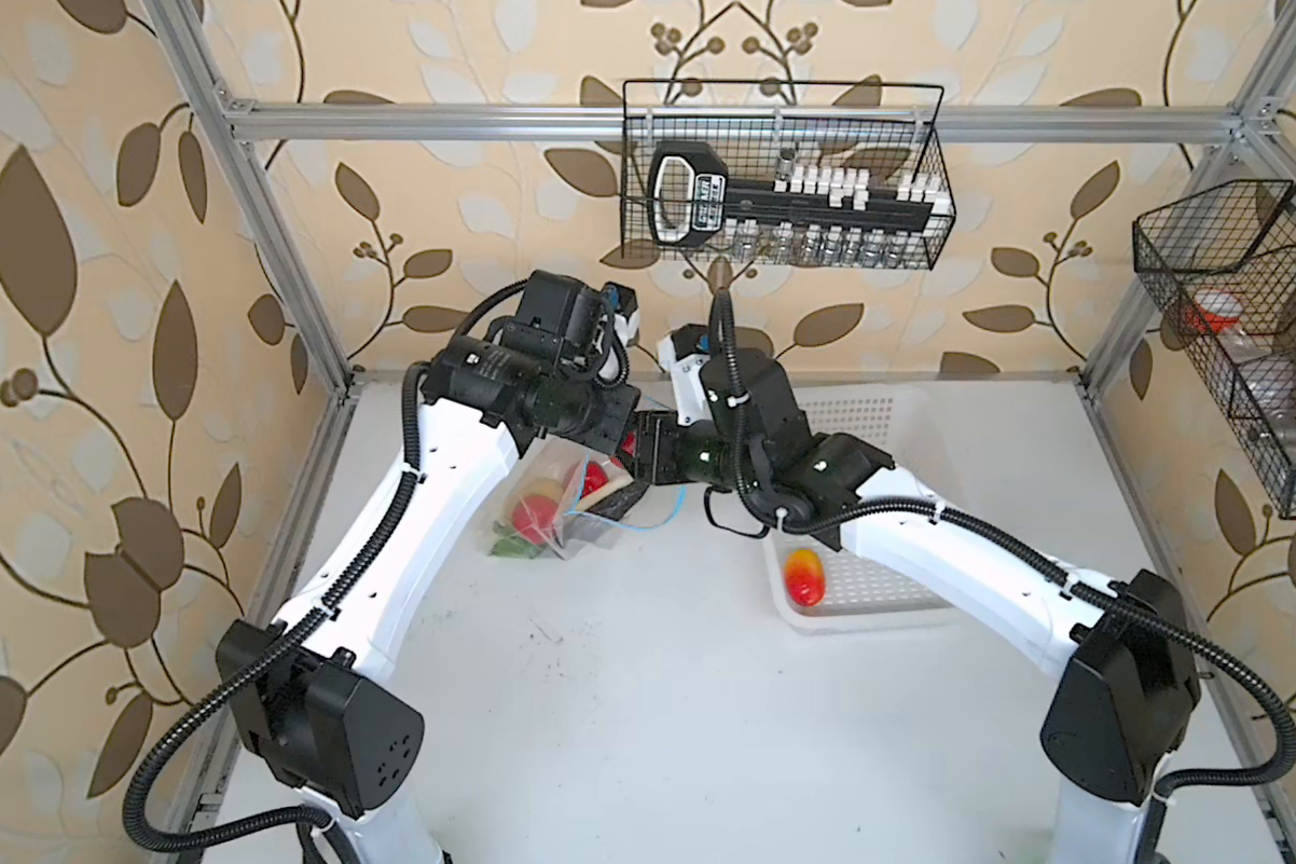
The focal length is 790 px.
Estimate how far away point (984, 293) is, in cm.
113.0
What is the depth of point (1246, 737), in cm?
92.3
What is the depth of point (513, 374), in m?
0.538
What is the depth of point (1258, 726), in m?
0.930
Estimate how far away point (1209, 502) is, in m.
1.012
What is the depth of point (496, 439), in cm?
52.1
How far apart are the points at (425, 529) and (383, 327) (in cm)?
80.1
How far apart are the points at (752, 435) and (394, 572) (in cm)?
28.8
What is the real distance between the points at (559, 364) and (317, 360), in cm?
76.7
